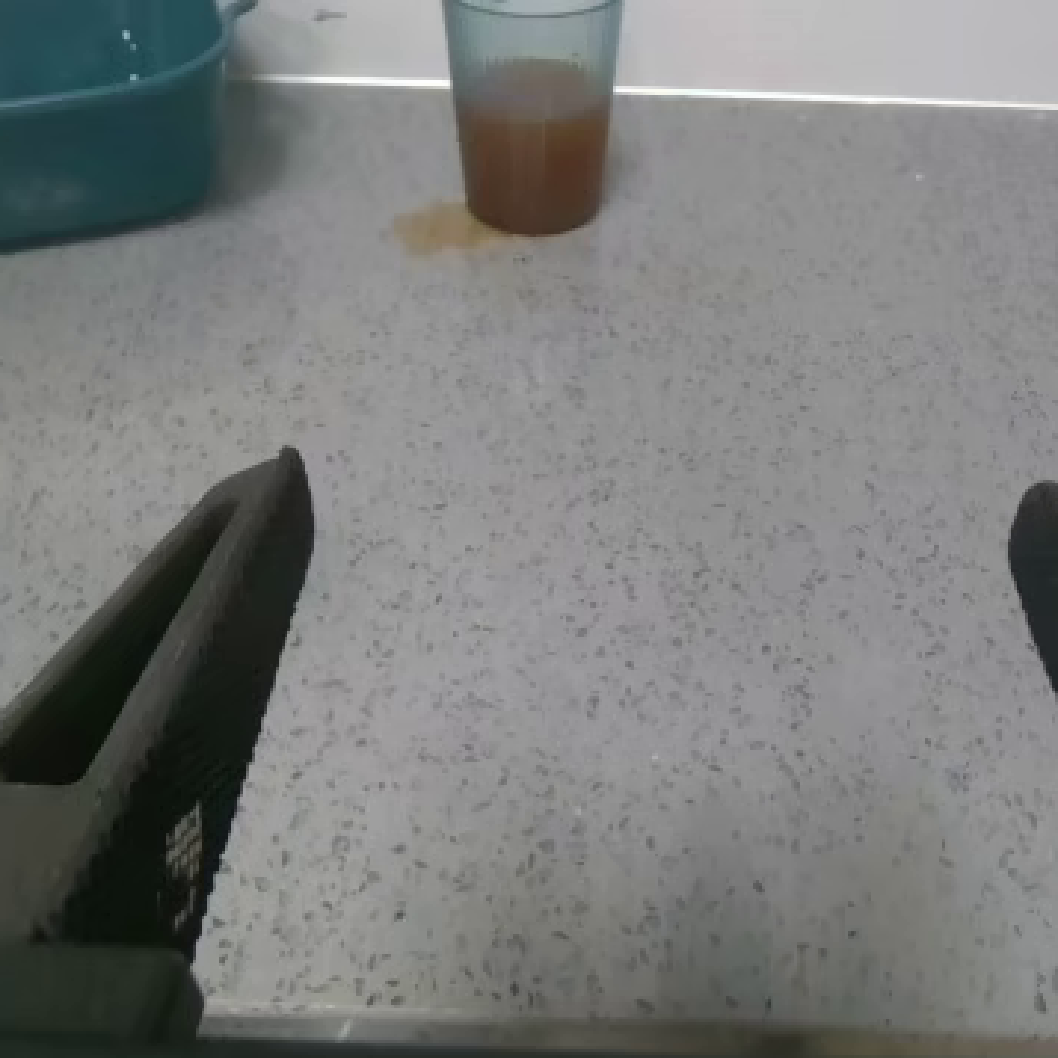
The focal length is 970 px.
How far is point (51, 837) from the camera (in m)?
0.071
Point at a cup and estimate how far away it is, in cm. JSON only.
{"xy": [534, 45], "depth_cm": 41.7}
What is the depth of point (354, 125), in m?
0.570
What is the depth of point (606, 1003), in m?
0.236
